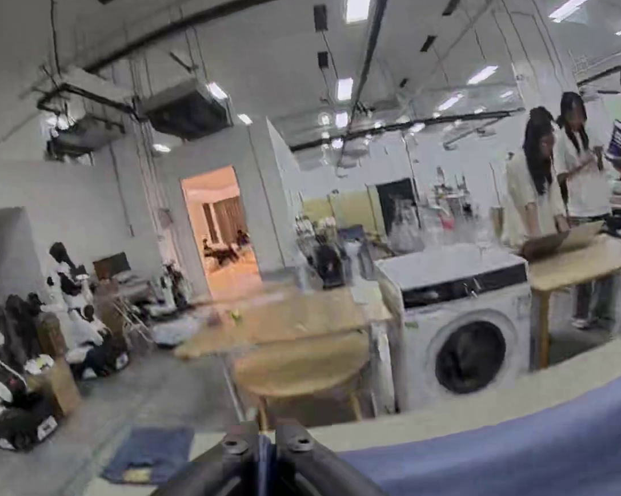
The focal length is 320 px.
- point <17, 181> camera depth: 3.27 metres
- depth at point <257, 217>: 6.09 metres
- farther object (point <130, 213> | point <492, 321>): point <130, 213>
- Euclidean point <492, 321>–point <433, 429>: 0.62 metres
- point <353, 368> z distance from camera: 1.49 metres
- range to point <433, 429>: 0.78 metres
